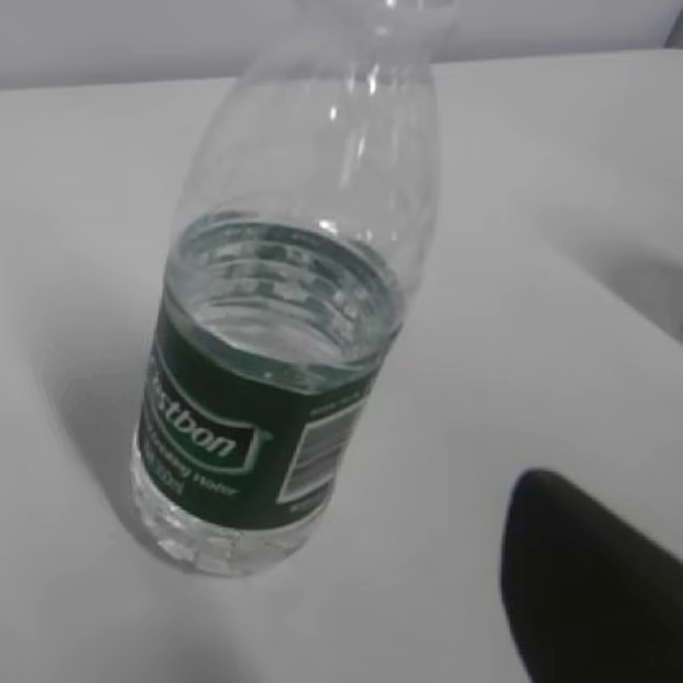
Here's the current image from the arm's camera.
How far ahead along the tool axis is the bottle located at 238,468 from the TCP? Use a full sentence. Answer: The axial distance from the jaws to the bottle located at 238,468 is 2.2 in.
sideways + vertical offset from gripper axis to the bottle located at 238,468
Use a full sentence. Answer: The sideways and vertical offset from the gripper's axis to the bottle located at 238,468 is 0.1 in left and 1.3 in down.
